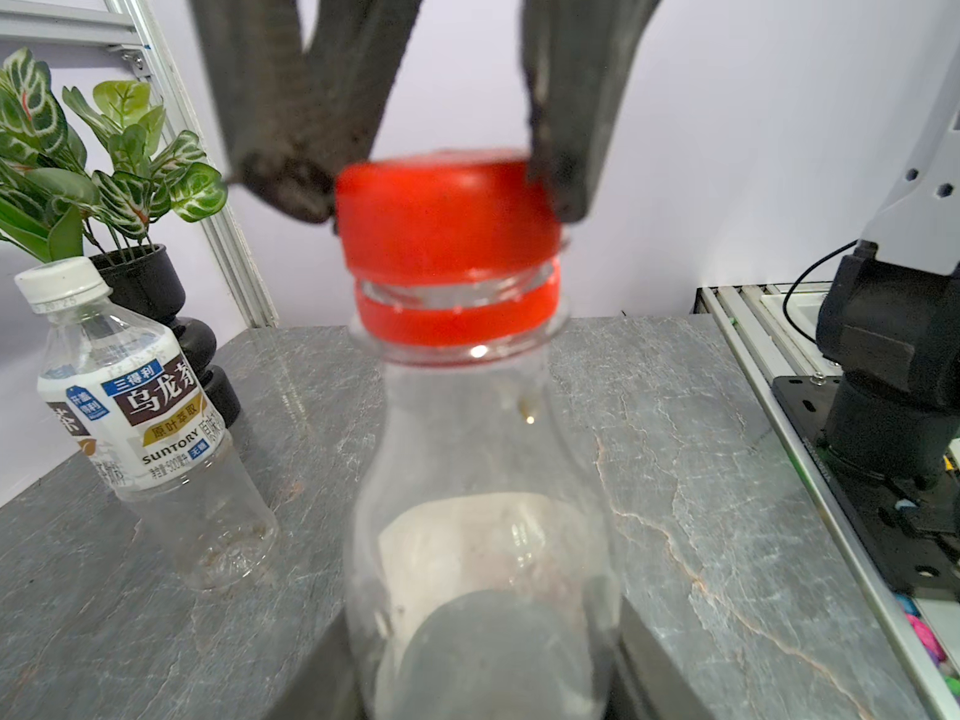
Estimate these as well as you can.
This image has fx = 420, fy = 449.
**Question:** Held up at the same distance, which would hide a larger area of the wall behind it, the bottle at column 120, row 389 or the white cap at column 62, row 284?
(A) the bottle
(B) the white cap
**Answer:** (A)

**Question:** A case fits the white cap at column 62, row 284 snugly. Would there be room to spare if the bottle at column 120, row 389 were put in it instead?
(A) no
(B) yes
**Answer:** (A)

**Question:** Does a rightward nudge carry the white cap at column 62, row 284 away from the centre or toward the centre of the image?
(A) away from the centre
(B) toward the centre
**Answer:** (B)

